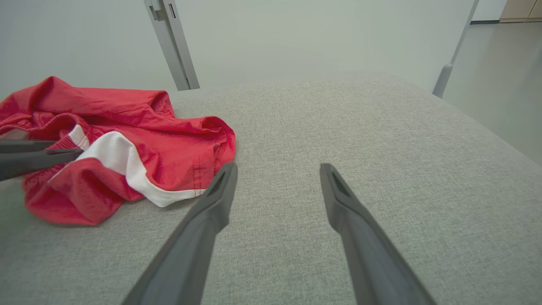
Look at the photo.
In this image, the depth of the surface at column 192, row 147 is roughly 9.2 inches.
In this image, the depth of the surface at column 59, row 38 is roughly 22.6 inches.
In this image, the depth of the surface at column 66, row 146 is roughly 8.3 inches.
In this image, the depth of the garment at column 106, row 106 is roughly 10.0 inches.
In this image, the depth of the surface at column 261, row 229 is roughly 6.9 inches.
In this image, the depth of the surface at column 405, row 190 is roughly 7.6 inches.
